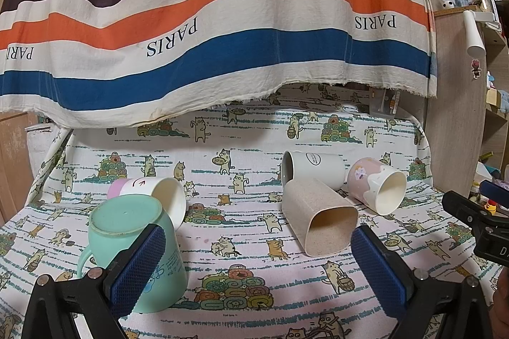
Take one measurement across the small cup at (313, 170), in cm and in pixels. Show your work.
Physical size ≈ 13.0 cm
Endpoints: (281, 168), (345, 172)
Apparent size = sqrt((345 - 281)^2 + (172 - 168)^2) = 64 px
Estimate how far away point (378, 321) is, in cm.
14.2
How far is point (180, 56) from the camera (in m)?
0.33
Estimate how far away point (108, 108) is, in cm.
32.8
